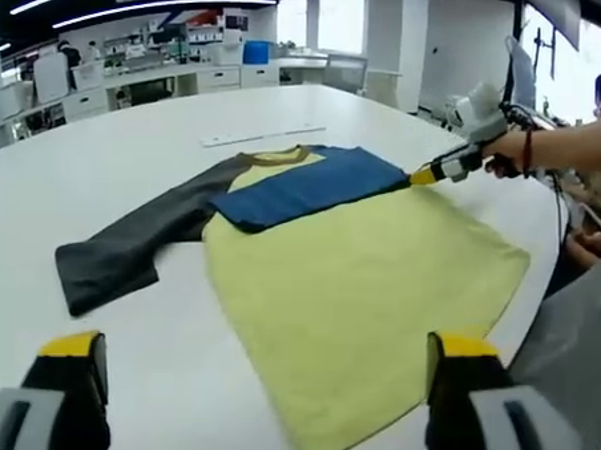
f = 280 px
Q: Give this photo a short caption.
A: Folding a long-sleeved top on a table
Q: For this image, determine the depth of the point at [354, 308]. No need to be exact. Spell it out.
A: Nine inches.
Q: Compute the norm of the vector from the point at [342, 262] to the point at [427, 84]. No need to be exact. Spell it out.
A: Two hundred eighteen inches.
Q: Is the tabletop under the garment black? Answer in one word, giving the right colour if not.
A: White
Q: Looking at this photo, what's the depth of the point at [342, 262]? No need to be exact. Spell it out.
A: Eleven inches.
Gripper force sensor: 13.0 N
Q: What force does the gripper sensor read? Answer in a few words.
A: 13.0 N
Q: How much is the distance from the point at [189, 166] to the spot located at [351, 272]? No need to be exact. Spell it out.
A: Thirteen inches.
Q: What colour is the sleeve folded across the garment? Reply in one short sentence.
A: The folded sleeve is blue.
